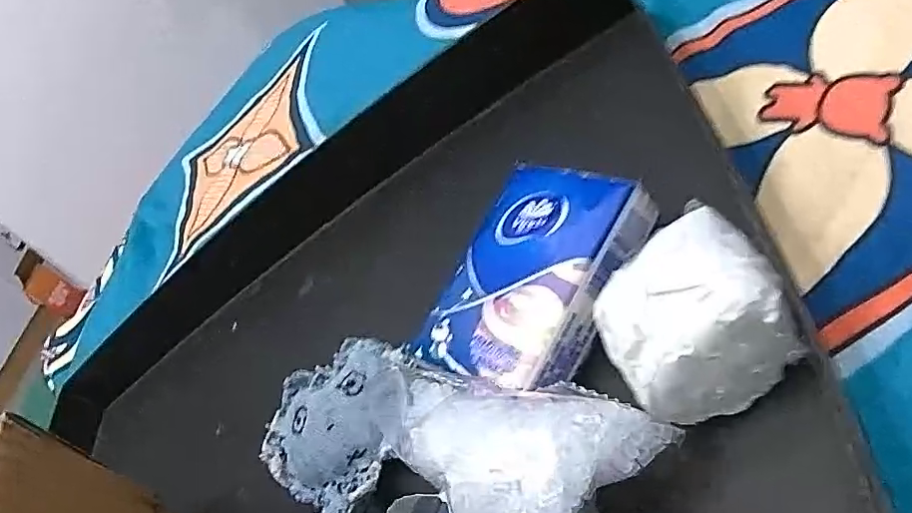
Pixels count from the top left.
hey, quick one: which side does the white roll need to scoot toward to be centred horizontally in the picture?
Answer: left
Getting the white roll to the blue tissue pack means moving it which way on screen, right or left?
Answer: left
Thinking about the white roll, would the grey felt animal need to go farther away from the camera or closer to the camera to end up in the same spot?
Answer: closer
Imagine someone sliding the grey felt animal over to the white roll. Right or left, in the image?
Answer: right
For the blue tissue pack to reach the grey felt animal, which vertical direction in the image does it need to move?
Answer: down
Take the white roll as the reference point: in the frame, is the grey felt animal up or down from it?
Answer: down
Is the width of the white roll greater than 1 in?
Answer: Yes
